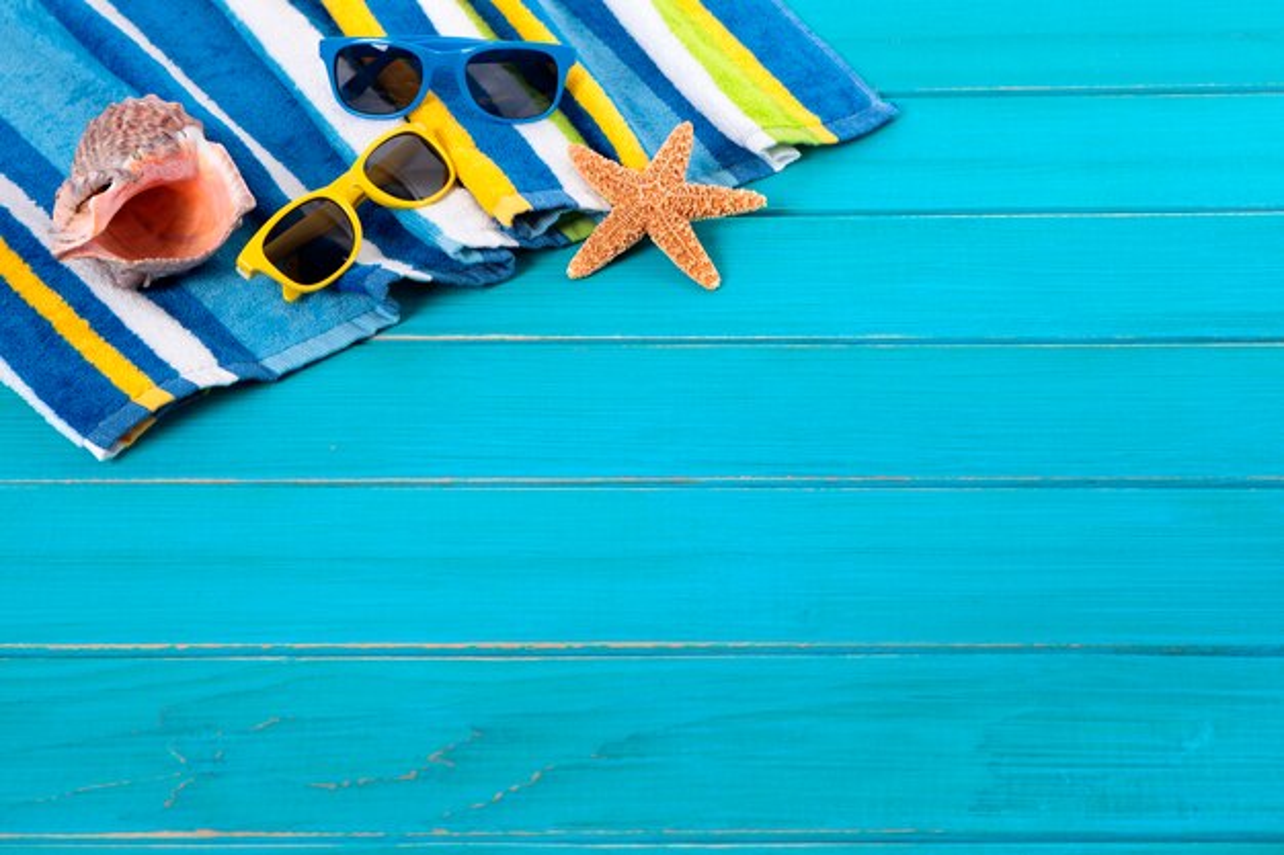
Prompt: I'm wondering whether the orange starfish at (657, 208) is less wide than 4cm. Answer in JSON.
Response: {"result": false}

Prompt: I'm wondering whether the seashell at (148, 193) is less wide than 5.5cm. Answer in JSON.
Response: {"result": false}

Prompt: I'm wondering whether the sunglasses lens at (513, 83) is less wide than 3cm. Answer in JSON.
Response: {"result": false}

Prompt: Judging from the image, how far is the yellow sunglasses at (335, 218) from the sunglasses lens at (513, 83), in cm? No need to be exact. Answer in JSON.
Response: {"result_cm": 14}

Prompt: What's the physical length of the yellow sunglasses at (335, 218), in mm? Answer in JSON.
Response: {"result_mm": 131}

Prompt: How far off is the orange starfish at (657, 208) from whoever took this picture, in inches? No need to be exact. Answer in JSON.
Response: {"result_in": 46}

